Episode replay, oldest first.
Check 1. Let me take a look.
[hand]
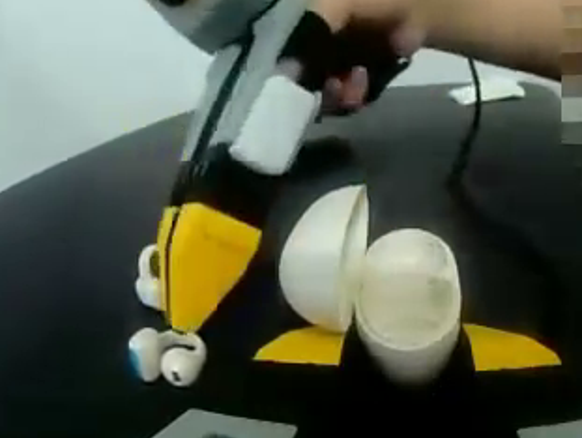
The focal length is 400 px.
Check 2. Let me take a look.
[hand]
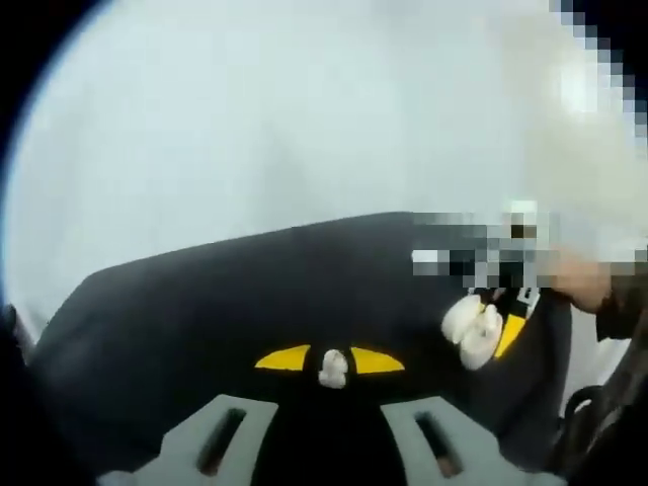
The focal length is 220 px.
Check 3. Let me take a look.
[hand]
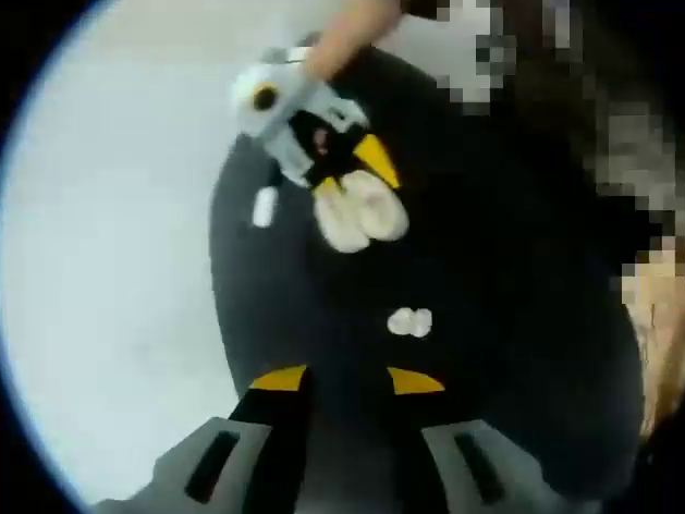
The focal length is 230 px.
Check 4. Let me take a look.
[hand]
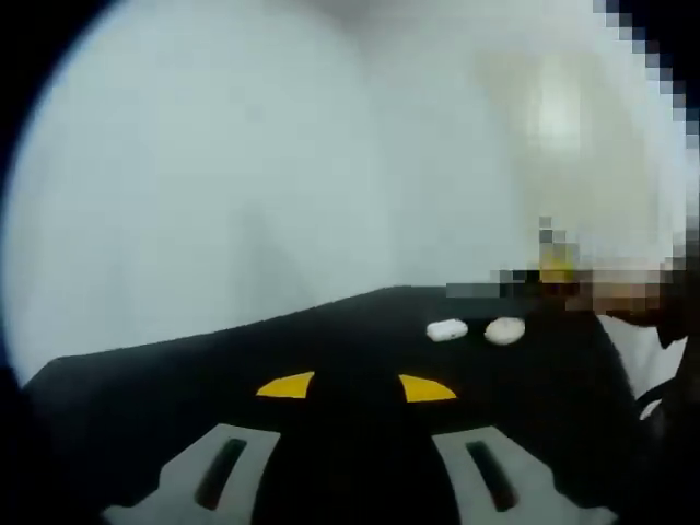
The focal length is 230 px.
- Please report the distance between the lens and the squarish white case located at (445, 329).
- 0.316 m.
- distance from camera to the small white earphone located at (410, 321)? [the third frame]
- 0.157 m.
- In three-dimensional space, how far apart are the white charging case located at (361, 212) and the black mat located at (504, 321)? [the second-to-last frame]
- 0.119 m.
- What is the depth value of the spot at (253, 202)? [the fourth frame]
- 0.517 m.
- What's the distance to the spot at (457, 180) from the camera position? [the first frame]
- 0.240 m.
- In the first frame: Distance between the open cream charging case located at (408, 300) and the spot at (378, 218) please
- 0.125 m.
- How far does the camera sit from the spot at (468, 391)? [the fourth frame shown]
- 0.175 m.
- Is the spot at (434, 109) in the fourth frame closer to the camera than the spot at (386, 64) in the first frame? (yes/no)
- No.
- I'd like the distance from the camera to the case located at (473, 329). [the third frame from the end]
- 0.132 m.
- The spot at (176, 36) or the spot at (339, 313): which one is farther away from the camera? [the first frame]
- The spot at (176, 36).
